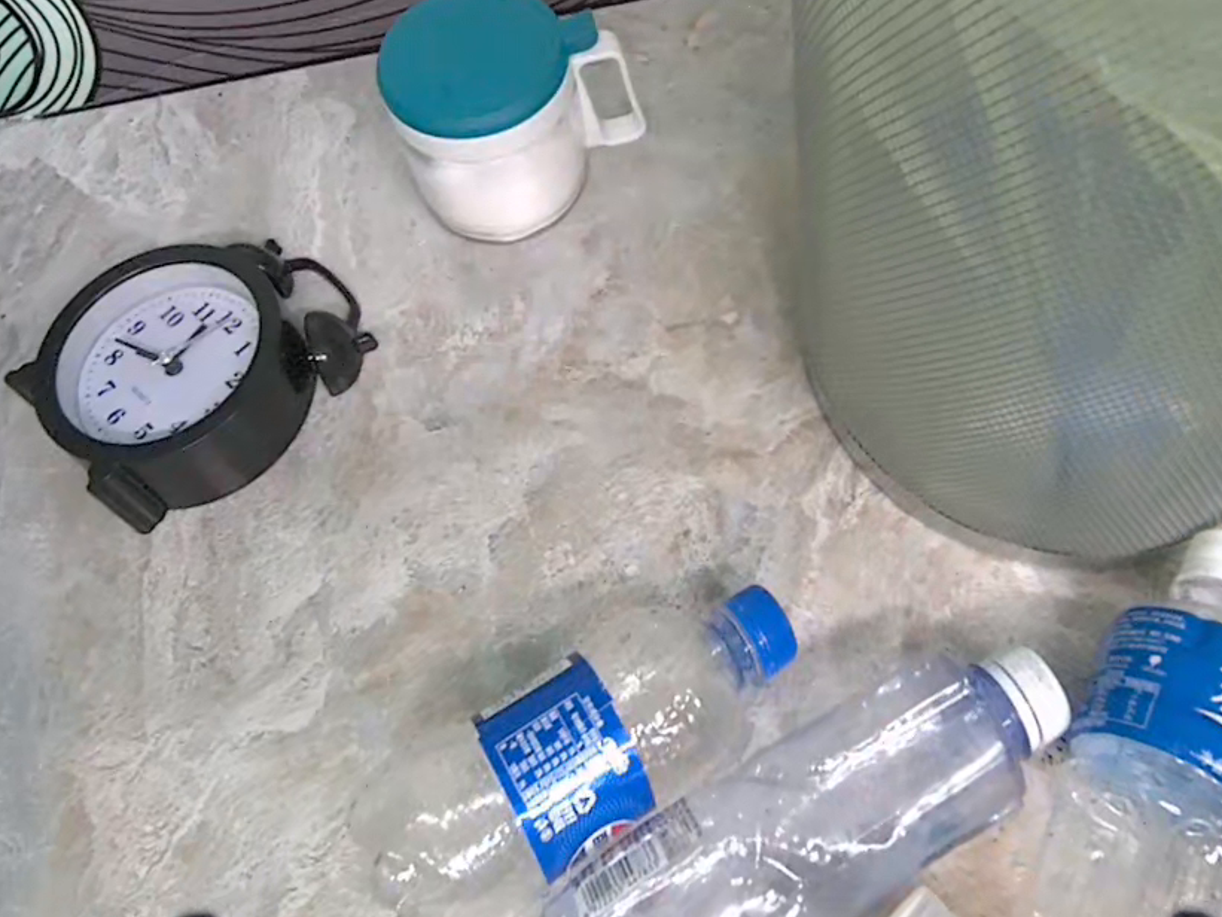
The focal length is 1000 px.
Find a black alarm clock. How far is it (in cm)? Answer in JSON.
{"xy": [173, 374], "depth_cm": 43.4}
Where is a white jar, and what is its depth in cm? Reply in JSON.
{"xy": [481, 58], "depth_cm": 43.9}
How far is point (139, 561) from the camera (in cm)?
42.2
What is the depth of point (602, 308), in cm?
47.1
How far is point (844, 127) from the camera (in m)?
0.29
